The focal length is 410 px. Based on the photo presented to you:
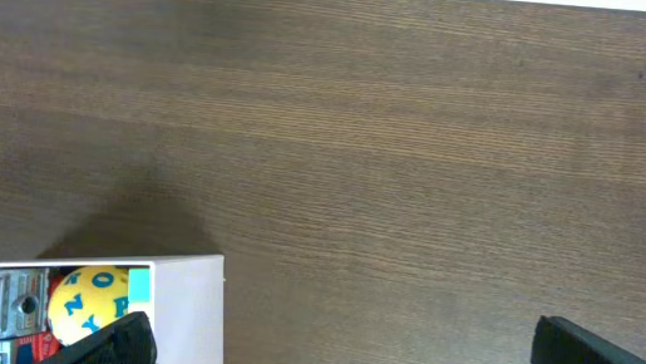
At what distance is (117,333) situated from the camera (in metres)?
0.083

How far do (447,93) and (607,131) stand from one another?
0.134 m

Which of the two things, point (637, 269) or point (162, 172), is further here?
point (162, 172)

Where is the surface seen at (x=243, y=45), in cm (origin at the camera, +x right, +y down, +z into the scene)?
(-7.2, -12.6, 38.2)

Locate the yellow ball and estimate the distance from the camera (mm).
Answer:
(89, 300), 300 mm

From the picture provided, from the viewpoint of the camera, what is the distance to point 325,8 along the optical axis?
37.4cm

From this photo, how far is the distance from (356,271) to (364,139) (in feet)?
0.366

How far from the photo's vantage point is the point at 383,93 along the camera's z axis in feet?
1.159

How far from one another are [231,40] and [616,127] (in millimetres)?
343

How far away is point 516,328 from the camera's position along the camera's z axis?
308 millimetres

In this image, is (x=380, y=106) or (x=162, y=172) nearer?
(x=380, y=106)

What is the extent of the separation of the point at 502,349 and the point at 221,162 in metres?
0.281

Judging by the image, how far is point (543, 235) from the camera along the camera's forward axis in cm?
31.4

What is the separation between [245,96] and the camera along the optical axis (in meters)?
0.375

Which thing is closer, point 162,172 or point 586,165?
point 586,165

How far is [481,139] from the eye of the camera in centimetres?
33.3

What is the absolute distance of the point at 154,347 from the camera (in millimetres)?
99

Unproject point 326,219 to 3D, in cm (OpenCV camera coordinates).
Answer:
(0.4, 3.1, 34.6)
